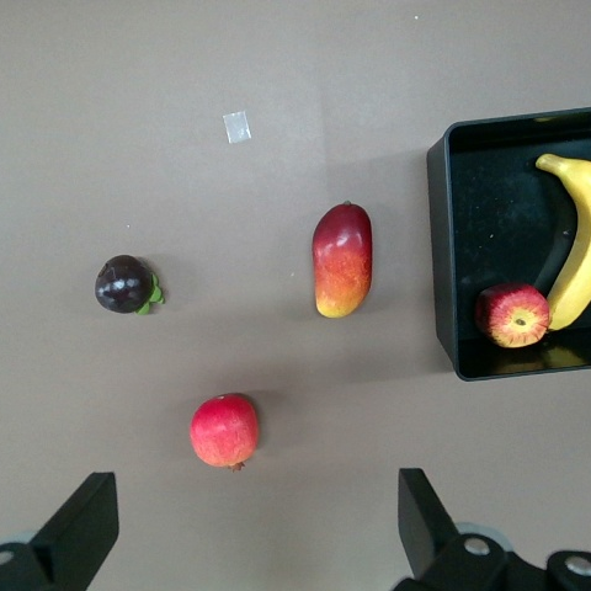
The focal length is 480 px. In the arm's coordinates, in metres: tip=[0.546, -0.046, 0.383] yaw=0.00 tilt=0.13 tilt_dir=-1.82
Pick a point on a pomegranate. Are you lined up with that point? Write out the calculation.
Pomegranate: at (225, 430)
Going straight down, the gripper lands at: (292, 283)
Error right in the picture ≈ -0.072 m
Error up in the picture ≈ -0.148 m
Picture right, in the arm's axes = (cos(yaw), sin(yaw)) = (cos(0.00), sin(0.00)) = (1.000, 0.000)
Picture up, in the arm's axes = (-sin(yaw), cos(yaw)) = (0.000, 1.000)
Move = error right × picture right + error up × picture up = -0.072 × (1.000, 0.000) + (-0.148) × (0.000, 1.000) = (-0.072, -0.148) m
Goal = tip + move = (0.546, -0.046) + (-0.072, -0.148) = (0.474, -0.194) m
Length of the move = √((-0.072)² + (-0.148)²) = 0.165 m
Lined up (within 0.02 m)? 0.165 ≥ 0.02, so no
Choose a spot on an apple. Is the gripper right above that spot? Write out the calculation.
Apple: at (512, 310)
Going straight down, the gripper lands at: (292, 283)
Error right in the picture ≈ 0.226 m
Error up in the picture ≈ -0.021 m
Picture right, in the arm's axes = (cos(yaw), sin(yaw)) = (cos(0.00), sin(0.00)) = (1.000, 0.000)
Picture up, in the arm's axes = (-sin(yaw), cos(yaw)) = (0.000, 1.000)
Move = error right × picture right + error up × picture up = 0.226 × (1.000, 0.000) + (-0.021) × (0.000, 1.000) = (0.226, -0.021) m
Goal = tip + move = (0.546, -0.046) + (0.226, -0.021) = (0.772, -0.067) m
Length of the move = √(0.226² + (-0.021)²) = 0.227 m
Lined up (within 0.02 m)? 0.227 ≥ 0.02, so no
